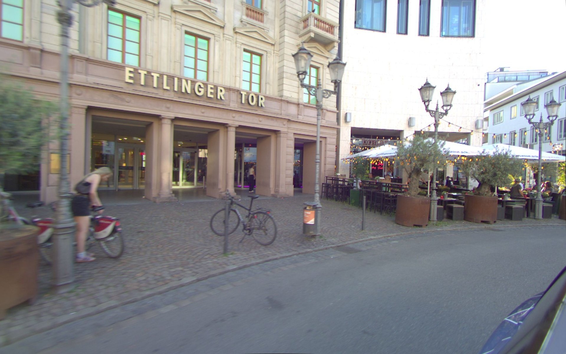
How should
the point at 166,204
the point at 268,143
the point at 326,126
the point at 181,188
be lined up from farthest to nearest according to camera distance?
the point at 181,188
the point at 326,126
the point at 268,143
the point at 166,204

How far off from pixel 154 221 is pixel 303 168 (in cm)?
1164

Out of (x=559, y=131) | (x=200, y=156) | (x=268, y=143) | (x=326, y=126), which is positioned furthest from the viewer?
(x=559, y=131)

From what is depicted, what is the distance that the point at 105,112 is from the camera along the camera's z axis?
10767 millimetres

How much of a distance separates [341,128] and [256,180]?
20.6 feet

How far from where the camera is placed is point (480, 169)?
9.86 meters

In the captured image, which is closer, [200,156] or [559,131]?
[200,156]

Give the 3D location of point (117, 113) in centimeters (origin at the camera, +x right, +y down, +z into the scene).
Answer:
(-606, -219, 1098)

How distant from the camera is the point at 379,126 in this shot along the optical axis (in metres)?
18.7

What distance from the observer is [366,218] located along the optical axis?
977 cm

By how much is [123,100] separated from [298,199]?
8.35 m

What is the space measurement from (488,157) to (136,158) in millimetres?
17108

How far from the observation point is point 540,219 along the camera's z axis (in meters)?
10.6

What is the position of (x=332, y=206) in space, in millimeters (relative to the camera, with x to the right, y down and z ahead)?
(2194, 1324, 12051)

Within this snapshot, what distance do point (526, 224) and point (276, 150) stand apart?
10396mm

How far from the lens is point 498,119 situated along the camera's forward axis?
41.1 meters

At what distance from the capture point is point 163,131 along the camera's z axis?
11543 millimetres

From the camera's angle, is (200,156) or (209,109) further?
(200,156)

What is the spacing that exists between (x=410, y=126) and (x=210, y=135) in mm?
12788

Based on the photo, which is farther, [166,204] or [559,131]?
[559,131]

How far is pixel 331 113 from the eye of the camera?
56.4 feet

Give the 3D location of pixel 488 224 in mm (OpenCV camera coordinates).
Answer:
(6805, 1584, 9534)

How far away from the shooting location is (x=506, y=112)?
38.9 meters
